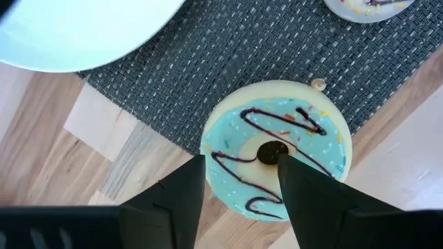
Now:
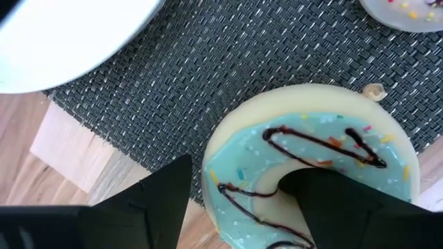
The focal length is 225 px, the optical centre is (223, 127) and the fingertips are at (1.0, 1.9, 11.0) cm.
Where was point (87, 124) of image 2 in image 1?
[116, 101]
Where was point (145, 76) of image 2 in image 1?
[165, 60]
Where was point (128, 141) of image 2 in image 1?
[150, 114]
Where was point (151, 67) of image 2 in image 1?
[170, 53]
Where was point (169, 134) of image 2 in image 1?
[183, 107]
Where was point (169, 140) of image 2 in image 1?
[184, 111]
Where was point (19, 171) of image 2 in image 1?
[53, 146]
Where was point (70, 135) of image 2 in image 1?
[101, 111]
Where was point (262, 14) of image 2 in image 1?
[256, 11]
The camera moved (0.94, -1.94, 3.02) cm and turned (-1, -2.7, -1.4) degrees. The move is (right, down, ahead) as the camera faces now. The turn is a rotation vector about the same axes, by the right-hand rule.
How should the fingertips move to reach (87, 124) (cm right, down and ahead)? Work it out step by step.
Match in image 1: (116, 101)
Lens distortion: small
Without the rotation = (116, 101) rotated by (1, 2.7, 1.4) degrees = (129, 95)
Shift in x = 129 − 87 = 42 px
Pixels from centre = 129 − 223 = -94 px
Depth = (focal length × move right − pixels from centre × move ahead) ÷ shift = (225 × 0.94 − (-94) × 3.02) ÷ 42 = (211.5 − (-283.88)) ÷ 42 = 495.38 ÷ 42 = 11.8 cm
Right of the camera = (x − centre x) × depth ÷ focal length = (87 − 223) × 11.8 ÷ 225 = -7.1 cm
Down from the camera = (y − centre y) × depth ÷ focal length = (124 − 127) × 11.8 ÷ 225 = -0.2 cm
From the fingertips = (right, down, depth) − fingertips = (-7.1, -0.2, 11.8) − (1.0, 1.9, 11.0) = (-8.1, -2.1, 0.8) cm
Between the fingers? no
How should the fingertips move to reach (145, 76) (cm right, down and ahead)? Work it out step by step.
Match in image 1: (165, 60)
Lens distortion: small
Without the rotation = (165, 60) rotated by (1, 2.7, 1.4) degrees = (178, 55)
Shift in x = 178 − 145 = 33 px
Pixels from centre = 178 − 223 = -45 px
Depth = (focal length × move right − pixels from centre × move ahead) ÷ shift = (225 × 0.94 − (-45) × 3.02) ÷ 33 = (211.5 − (-135.9)) ÷ 33 = 347.4 ÷ 33 = 10.5 cm
Right of the camera = (x − centre x) × depth ÷ focal length = (145 − 223) × 10.5 ÷ 225 = -3.6 cm
Down from the camera = (y − centre y) × depth ÷ focal length = (76 − 127) × 10.5 ÷ 225 = -2.4 cm
From the fingertips = (right, down, depth) − fingertips = (-3.6, -2.4, 10.5) − (1.0, 1.9, 11.0) = (-4.6, -4.3, -0.5) cm
Between the fingers? no
